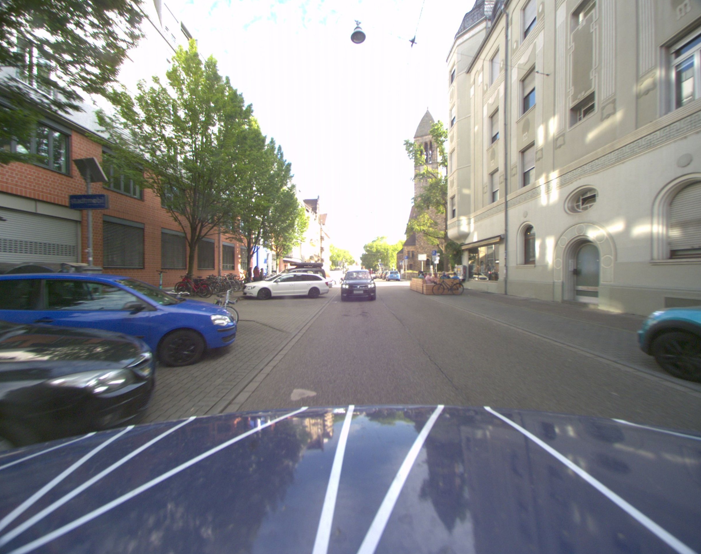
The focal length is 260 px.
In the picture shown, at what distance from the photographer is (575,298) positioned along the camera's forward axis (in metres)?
10.2

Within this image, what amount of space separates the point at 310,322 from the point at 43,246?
41.1 ft

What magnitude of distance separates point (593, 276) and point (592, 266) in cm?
36

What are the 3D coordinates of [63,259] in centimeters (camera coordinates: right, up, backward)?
(-1174, 71, -1085)

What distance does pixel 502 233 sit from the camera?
14832 mm

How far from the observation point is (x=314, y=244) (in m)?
66.0

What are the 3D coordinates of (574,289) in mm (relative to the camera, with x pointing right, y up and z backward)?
(8734, -482, -10233)

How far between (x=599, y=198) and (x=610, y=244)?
181 centimetres

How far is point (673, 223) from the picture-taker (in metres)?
7.00

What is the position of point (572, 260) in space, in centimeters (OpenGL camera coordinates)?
(864, 63, -1023)

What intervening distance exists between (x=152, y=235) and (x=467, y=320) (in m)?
17.0

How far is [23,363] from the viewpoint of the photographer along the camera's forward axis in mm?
2267

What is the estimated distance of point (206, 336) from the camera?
14.0 ft

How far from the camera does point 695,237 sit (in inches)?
257

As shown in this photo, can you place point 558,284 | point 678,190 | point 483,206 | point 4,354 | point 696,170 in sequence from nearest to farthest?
point 4,354
point 696,170
point 678,190
point 558,284
point 483,206

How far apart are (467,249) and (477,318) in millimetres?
12179

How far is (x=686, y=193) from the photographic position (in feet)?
22.0

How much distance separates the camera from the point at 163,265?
16.3m

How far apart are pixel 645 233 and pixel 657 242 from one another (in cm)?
39

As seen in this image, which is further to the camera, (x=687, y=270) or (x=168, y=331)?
(x=687, y=270)

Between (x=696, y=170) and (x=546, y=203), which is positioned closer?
(x=696, y=170)

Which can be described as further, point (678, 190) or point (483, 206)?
point (483, 206)

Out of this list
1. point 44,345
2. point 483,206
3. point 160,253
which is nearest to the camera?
point 44,345
